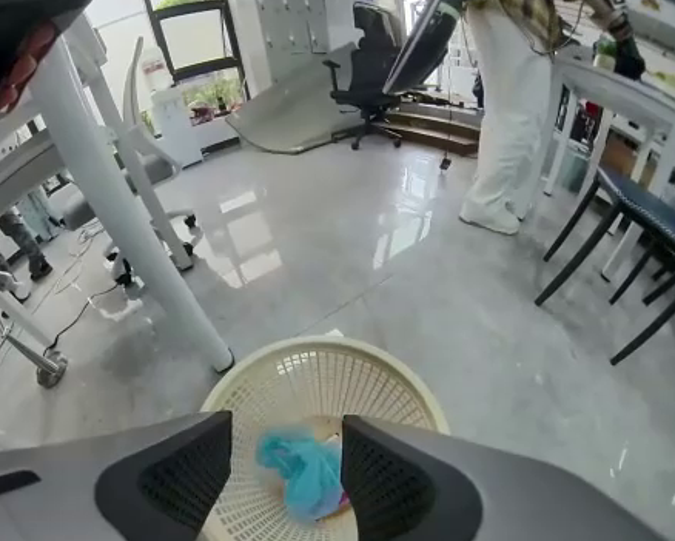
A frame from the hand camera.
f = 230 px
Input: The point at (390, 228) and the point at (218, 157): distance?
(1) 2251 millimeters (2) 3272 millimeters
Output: (1)
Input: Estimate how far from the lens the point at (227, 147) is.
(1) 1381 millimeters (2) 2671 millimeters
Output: (2)
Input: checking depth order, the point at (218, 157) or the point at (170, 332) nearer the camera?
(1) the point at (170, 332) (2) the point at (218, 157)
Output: (1)
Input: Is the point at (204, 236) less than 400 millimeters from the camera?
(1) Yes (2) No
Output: (2)
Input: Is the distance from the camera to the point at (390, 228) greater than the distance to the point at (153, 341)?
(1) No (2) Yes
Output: (2)
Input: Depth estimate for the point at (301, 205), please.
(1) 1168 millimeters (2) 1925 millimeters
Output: (1)
